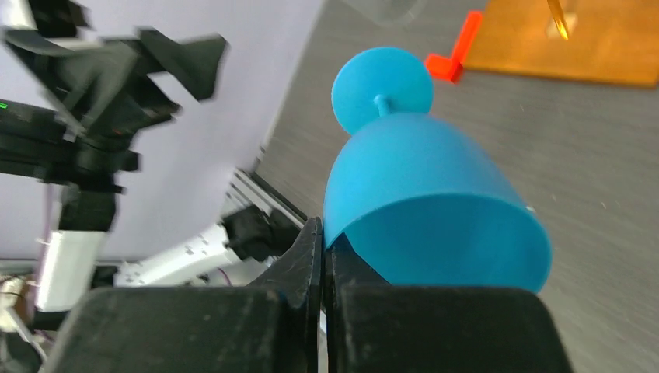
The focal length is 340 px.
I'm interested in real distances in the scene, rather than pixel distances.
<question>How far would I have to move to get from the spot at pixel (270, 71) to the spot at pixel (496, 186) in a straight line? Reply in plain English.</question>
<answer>In the real scene, the spot at pixel (270, 71) and the spot at pixel (496, 186) are separated by 81.2 centimeters, point to point.</answer>
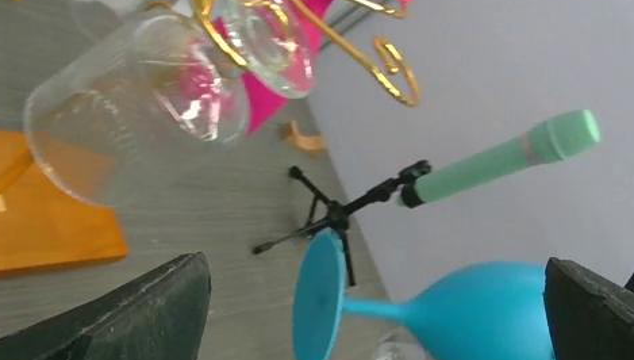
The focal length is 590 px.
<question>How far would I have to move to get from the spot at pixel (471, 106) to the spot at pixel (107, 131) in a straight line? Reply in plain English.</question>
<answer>In the real scene, the spot at pixel (471, 106) and the spot at pixel (107, 131) are separated by 72.6 centimeters, point to point.</answer>
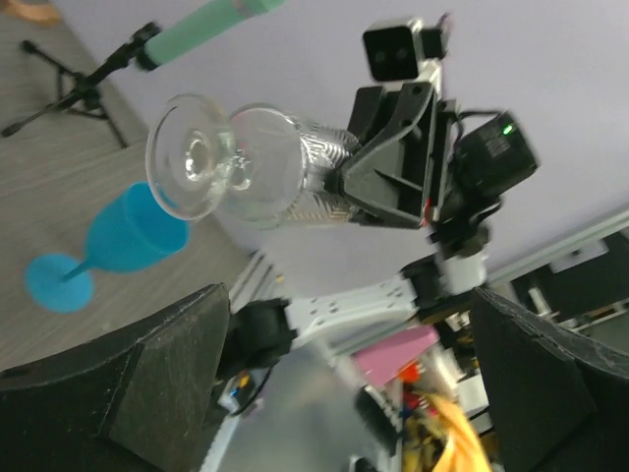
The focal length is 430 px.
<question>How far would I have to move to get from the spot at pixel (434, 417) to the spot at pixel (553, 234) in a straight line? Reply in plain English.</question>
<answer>In the real scene, the spot at pixel (434, 417) and the spot at pixel (553, 234) are separated by 83.9 centimeters, point to point.</answer>
